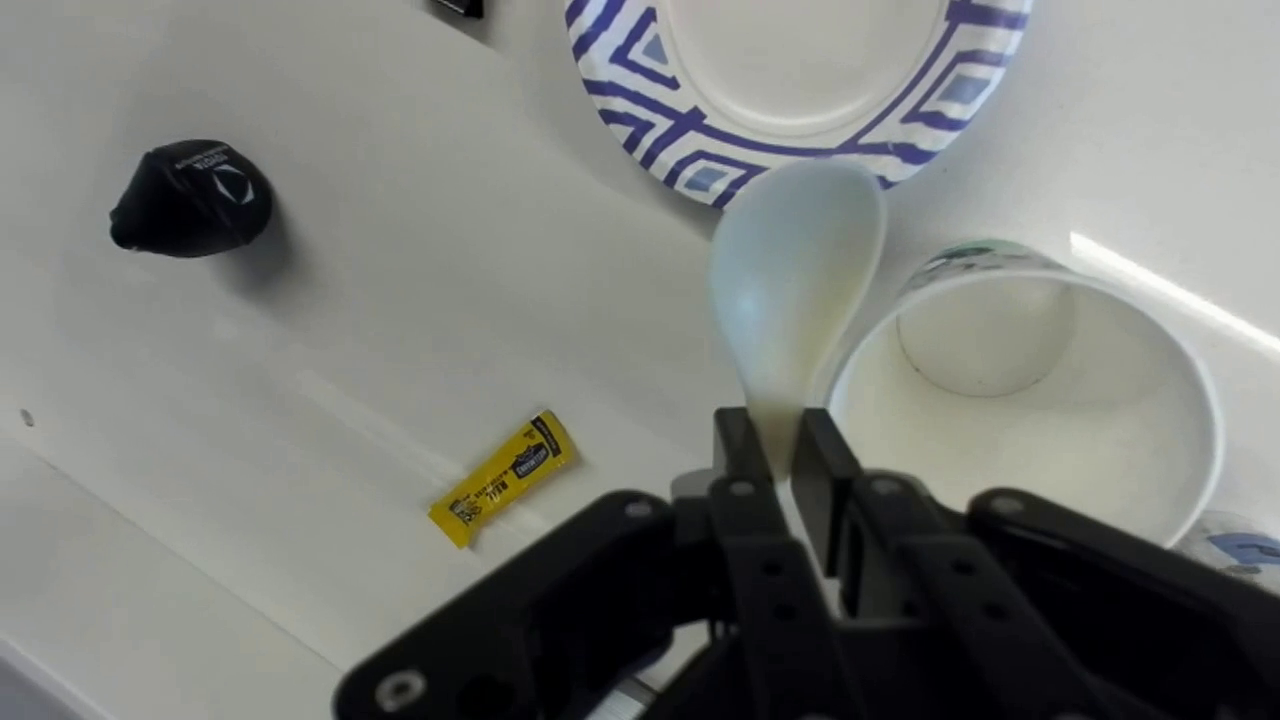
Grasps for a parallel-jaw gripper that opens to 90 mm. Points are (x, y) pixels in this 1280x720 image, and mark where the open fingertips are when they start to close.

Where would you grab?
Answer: [[174, 120], [227, 273]]

